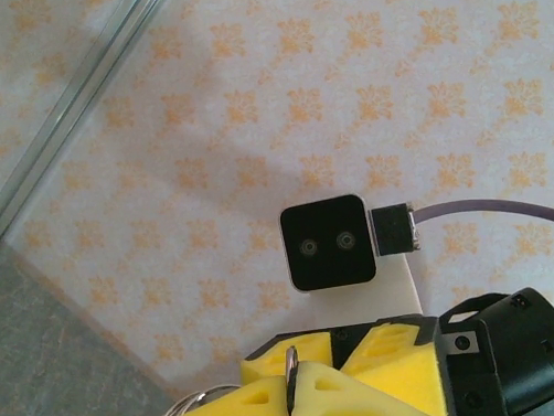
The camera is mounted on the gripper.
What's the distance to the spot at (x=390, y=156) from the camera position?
0.599 m.
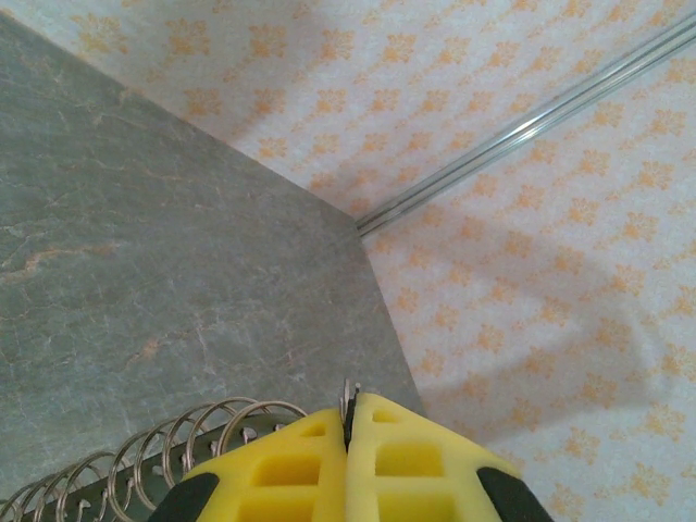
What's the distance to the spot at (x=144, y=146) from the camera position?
0.498 m.
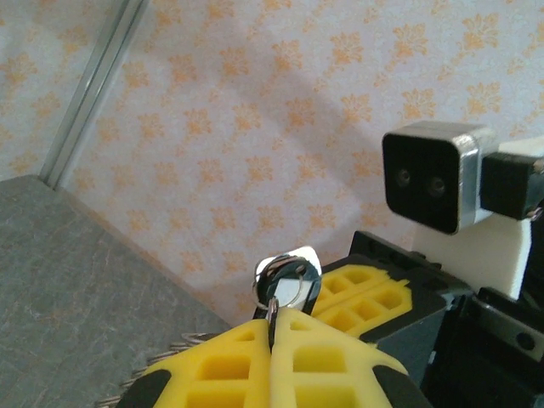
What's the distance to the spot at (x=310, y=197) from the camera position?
0.606 m.
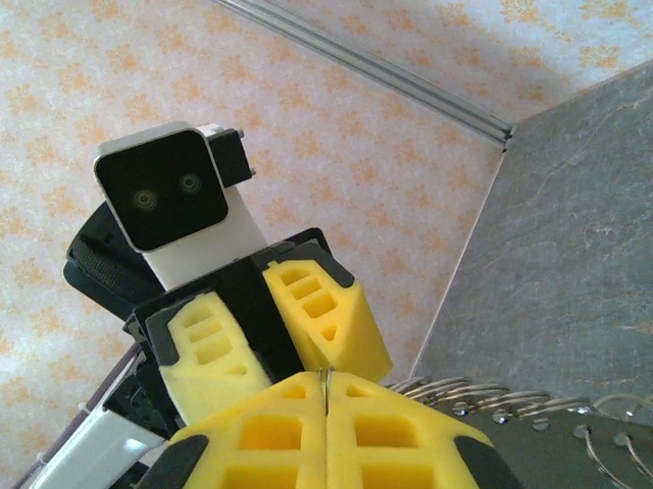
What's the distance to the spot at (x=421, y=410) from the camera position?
0.072 m.
